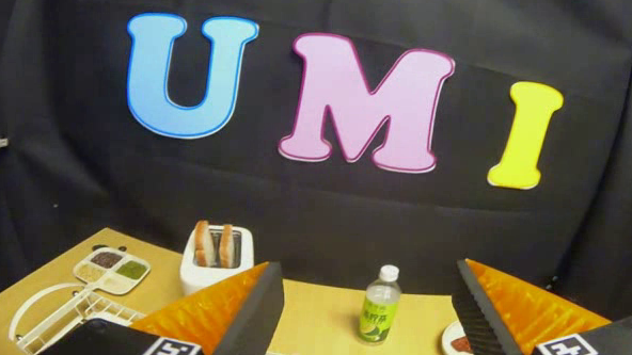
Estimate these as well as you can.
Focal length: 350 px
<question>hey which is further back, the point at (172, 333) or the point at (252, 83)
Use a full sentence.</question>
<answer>In this photo, of the point at (172, 333) and the point at (252, 83), the more distant one is the point at (252, 83).</answer>
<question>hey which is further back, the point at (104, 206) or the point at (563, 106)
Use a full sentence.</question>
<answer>In this photo, of the point at (104, 206) and the point at (563, 106), the more distant one is the point at (104, 206).</answer>
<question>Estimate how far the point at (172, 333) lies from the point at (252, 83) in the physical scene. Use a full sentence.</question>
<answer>As the crow flies, the point at (252, 83) to the point at (172, 333) is 67.7 centimetres.</answer>
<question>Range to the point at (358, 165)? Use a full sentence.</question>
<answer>In this image, the depth of the point at (358, 165) is roughly 74.3 centimetres.</answer>
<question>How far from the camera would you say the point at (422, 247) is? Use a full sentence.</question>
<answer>In camera coordinates, the point at (422, 247) has a depth of 79.7 centimetres.</answer>
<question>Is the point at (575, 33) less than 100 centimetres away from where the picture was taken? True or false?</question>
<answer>true</answer>
